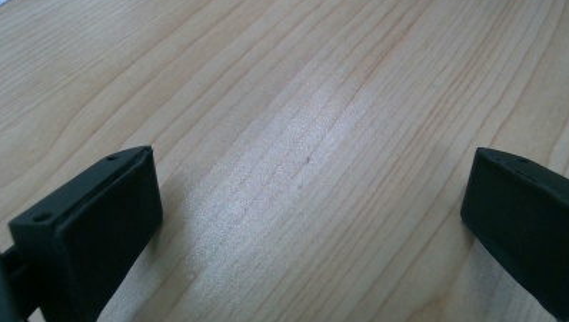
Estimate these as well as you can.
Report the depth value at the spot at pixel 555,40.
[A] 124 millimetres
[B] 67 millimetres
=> A
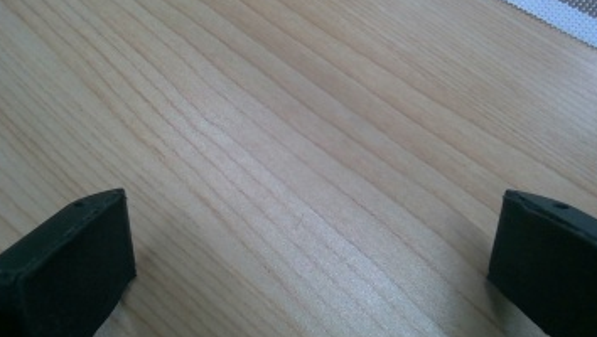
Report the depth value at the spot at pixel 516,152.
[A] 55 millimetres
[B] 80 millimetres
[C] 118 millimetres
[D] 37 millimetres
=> C
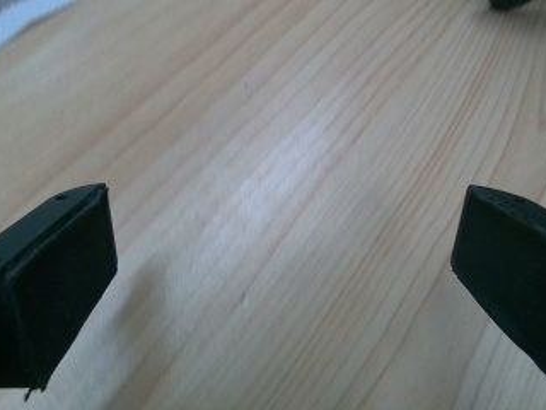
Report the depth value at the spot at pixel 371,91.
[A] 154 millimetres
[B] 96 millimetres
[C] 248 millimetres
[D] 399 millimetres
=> A
